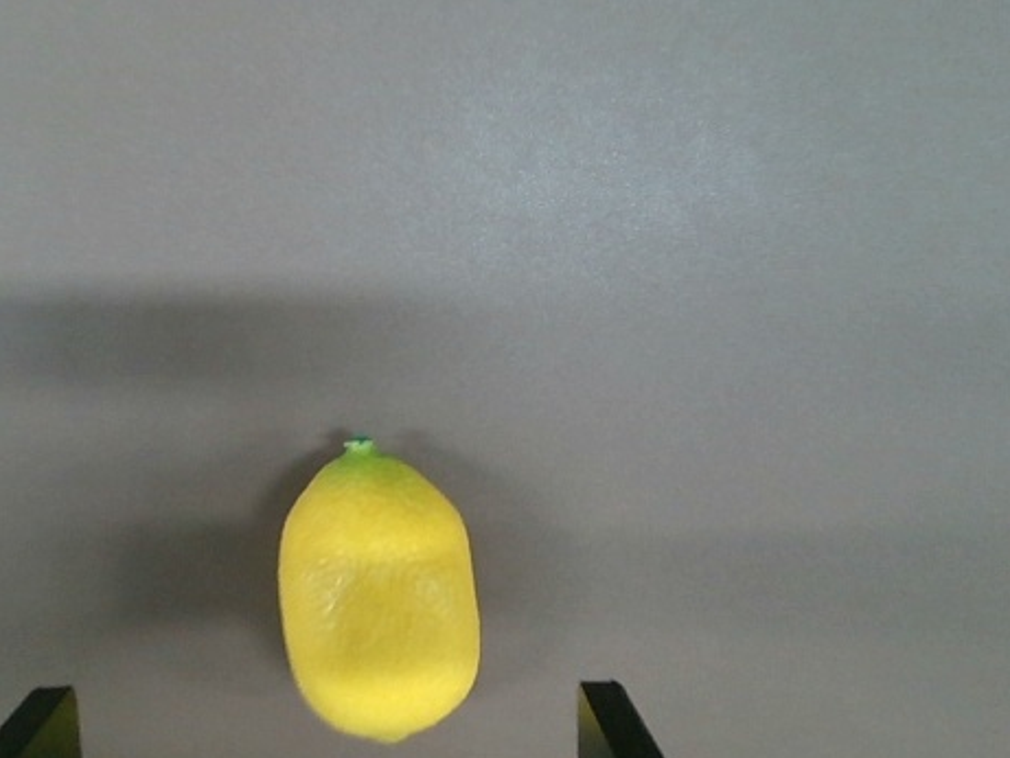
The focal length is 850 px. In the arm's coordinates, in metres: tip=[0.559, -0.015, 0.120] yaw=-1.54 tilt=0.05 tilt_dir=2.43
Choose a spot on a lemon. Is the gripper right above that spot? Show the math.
Lemon: pixel (377, 596)
Spot straight below the gripper: (354, 559)
Error right in the image ≈ 0.007 m
Error up in the image ≈ -0.010 m
Image right, in the arm's axes = (cos(yaw), sin(yaw)) = (cos(-1.54), sin(-1.54)) = (0.031, -1.000)
Image up, in the arm's axes = (-sin(yaw), cos(yaw)) = (1.000, 0.031)
Move = error right × image right + error up × image up = 0.007 × (0.031, -1.000) + (-0.010) × (1.000, 0.031) = (-0.010, -0.007) m
Goal = tip + move = (0.559, -0.015) + (-0.010, -0.007) = (0.549, -0.022) m
Distance to move = √((-0.010)² + (-0.007)²) = 0.012 m
Lined up (within 0.02 m)? 0.012 < 0.02, so yes
